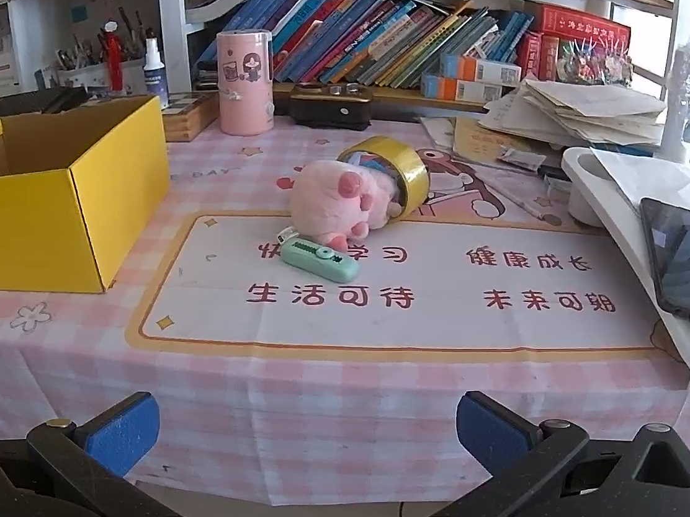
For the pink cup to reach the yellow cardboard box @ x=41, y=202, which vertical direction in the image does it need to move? Down
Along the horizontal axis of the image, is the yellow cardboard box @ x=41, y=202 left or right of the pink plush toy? Left
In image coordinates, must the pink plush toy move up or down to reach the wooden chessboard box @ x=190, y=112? Up
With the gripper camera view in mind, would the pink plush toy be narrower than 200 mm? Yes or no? Yes
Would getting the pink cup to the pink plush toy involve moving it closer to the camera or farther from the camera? Closer
